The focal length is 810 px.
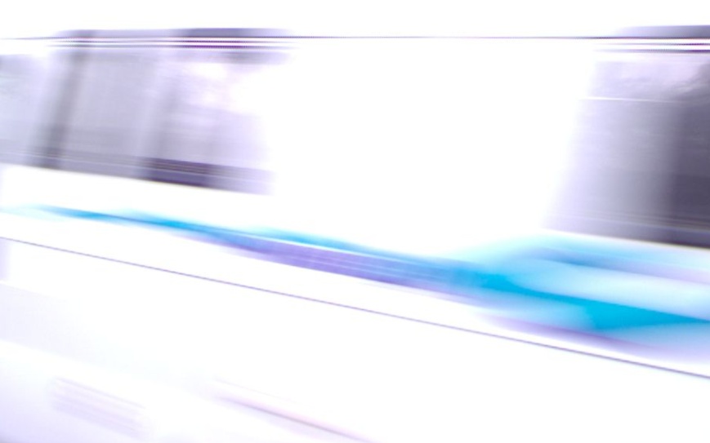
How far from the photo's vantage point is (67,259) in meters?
2.81

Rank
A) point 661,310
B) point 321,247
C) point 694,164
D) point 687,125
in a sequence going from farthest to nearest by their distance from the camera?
point 694,164
point 687,125
point 321,247
point 661,310

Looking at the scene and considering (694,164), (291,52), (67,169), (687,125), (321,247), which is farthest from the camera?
(694,164)

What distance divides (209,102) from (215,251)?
523 mm

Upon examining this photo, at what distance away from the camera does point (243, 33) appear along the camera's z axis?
2.65 m

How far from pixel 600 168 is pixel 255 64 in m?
1.17

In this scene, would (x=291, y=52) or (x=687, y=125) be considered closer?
(x=291, y=52)

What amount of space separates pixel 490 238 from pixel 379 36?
0.70 m

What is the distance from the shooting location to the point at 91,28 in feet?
9.85

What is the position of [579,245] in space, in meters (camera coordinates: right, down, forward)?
(0.55, 0.06, 2.02)

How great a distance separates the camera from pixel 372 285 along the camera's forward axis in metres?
2.23

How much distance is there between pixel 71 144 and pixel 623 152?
77.7 inches

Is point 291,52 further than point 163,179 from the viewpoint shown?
No

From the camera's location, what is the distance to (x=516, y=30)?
2220 millimetres

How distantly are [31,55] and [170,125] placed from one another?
29.7 inches

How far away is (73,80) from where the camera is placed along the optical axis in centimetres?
303

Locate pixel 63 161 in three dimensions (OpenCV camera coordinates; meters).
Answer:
(-1.07, -0.21, 2.90)

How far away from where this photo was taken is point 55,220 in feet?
9.36

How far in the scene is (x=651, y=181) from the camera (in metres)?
3.70

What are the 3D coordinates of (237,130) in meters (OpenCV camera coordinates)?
(-0.39, -0.29, 2.63)

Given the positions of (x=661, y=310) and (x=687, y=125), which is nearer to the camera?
(x=661, y=310)

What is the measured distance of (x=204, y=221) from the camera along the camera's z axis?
2.54 meters

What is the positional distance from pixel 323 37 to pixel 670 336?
1.32 m
